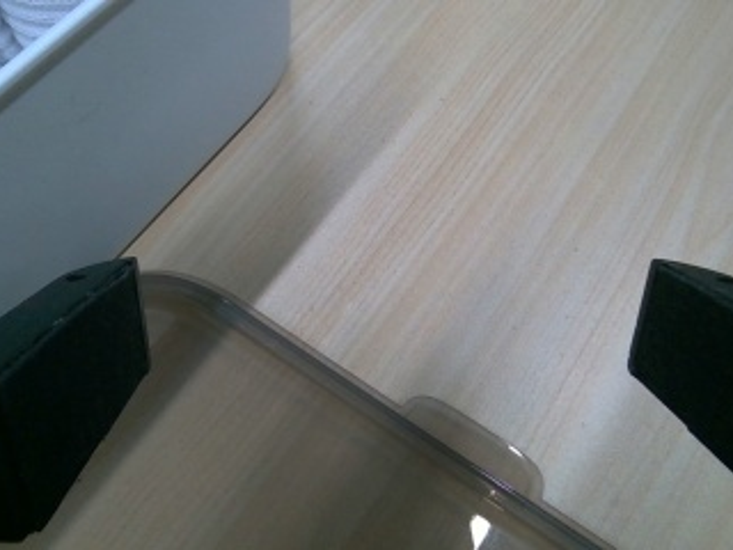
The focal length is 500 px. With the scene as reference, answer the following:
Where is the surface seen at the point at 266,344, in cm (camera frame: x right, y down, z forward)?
(-3.0, 2.1, 14.8)

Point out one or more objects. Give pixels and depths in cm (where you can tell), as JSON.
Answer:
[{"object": "clear plastic lid", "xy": [328, 457]}, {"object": "table", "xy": [557, 147], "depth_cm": 17.7}, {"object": "white compartment tray", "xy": [76, 147], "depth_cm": 10.8}]

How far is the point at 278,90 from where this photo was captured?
179 mm

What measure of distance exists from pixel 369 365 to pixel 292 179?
67mm

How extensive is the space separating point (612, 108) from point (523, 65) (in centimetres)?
3.6

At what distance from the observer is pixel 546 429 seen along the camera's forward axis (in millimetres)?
145

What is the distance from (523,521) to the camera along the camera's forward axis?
0.136 meters

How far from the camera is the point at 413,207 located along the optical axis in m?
0.166

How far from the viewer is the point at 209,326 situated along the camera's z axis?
5.86 inches

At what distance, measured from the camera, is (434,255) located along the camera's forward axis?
16.1 cm

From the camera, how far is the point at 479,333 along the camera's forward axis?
0.153 metres

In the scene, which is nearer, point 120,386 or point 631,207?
point 120,386

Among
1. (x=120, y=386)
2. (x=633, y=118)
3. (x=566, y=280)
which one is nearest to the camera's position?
(x=120, y=386)

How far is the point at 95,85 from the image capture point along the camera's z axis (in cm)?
10.2

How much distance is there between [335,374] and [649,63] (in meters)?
0.168

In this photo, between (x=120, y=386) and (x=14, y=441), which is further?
(x=120, y=386)

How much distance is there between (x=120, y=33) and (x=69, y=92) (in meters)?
0.016

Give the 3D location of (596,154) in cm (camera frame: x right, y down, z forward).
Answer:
(8.1, -4.2, 17.7)
